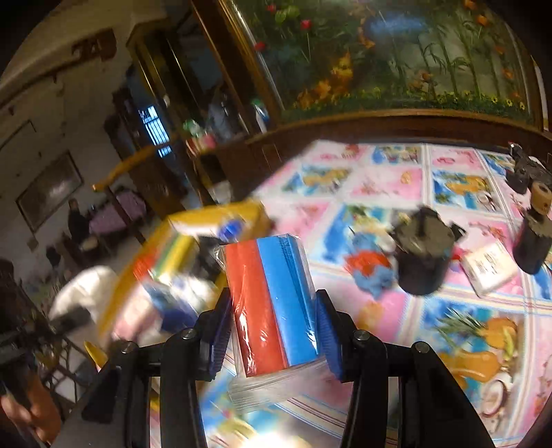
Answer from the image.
quick check: the surface at (149, 321) or the dark pot at (424, 255) closer to cam? dark pot at (424, 255)
how far apart the dark pot at (424, 255) and the surface at (118, 256)
Use meters. 3.723
Give me the direct distance from the surface at (149, 321) to the surface at (420, 109). Use meters. 1.380
Please determine whether the surface at (118, 256) is closer to the camera than the surface at (278, 283). (yes/no) no
Find the distance between the surface at (420, 109) and the camera. Use meters. 0.777
Can you tell how far the surface at (132, 216) is from the camera? Use meters. 2.995
Report the depth value at the surface at (154, 348). Use meters. 0.072
I want to know how far the surface at (253, 84) is from the camera. Use meters. 1.357
